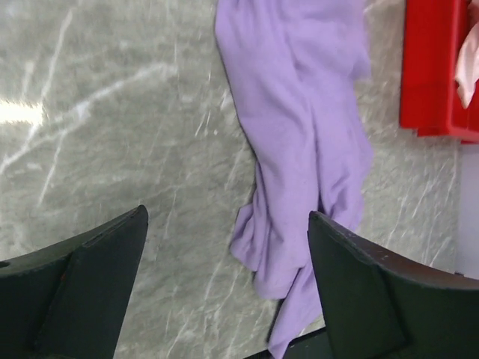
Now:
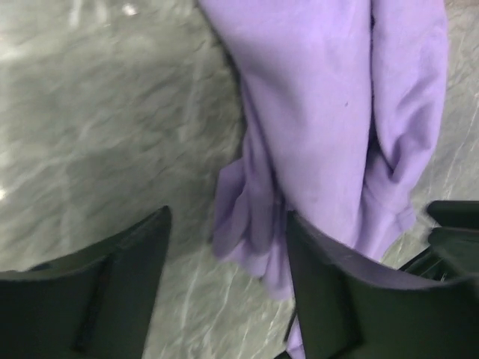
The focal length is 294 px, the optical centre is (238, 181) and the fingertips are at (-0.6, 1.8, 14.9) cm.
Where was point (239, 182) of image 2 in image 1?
[248, 215]
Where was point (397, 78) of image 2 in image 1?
[330, 174]
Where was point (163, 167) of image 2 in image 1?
[214, 200]
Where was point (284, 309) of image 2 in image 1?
[265, 313]
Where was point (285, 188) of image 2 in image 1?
[272, 215]
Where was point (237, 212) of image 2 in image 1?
[247, 229]
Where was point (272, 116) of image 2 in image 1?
[269, 182]
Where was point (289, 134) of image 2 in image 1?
[276, 191]
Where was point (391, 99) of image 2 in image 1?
[328, 184]
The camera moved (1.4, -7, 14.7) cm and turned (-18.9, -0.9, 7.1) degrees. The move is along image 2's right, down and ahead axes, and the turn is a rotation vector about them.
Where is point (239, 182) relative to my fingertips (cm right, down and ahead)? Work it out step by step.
Same point in image 1: (248, 215)
Lens distortion: small
Corrected for the turn = (248, 215) rotated by (18.9, 0.9, -7.1) degrees = (251, 115)
Shift in y = 115 − 182 = -67 px
Pixels from centre = 115 − 181 = -66 px
Depth = (focal length × move down − pixels from centre × move ahead) ÷ shift = (294 × (-7) − (-66) × 14.7) ÷ (-67) = (-2058 − (-970.2)) ÷ (-67) = -1087.8 ÷ (-67) = 16.2 cm
Right of the camera = (x − centre x) × depth ÷ focal length = (239 − 238) × 16.2 ÷ 294 = 0.1 cm
Down from the camera = (y − centre y) × depth ÷ focal length = (182 − 181) × 16.2 ÷ 294 = 0.1 cm
From the fingertips = (right, down, depth) − fingertips = (0.1, 0.1, 16.2) − (-0.6, 1.8, 14.9) = (0.7, -1.7, 1.3) cm
Between the fingers? no
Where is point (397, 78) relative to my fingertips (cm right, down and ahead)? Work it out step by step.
Same point in image 1: (330, 174)
Lens distortion: small
Corrected for the turn = (330, 174) rotated by (18.9, 0.9, -7.1) degrees = (334, 59)
Shift in x = 334 − 397 = -63 px
Pixels from centre = 334 − 238 = 96 px
Depth = (focal length × move right − pixels from centre × move ahead) ÷ shift = (294 × 1.4 − 96 × 14.7) ÷ (-63) = (411.6 − 1411.2) ÷ (-63) = -999.6 ÷ (-63) = 15.9 cm
Right of the camera ≈ 8.8 cm
Down from the camera ≈ -5.6 cm
From the fingertips = (right, down, depth) − fingertips = (8.8, -5.6, 15.9) − (-0.6, 1.8, 14.9) = (9.4, -7.4, 1.0) cm
Between the fingers? no
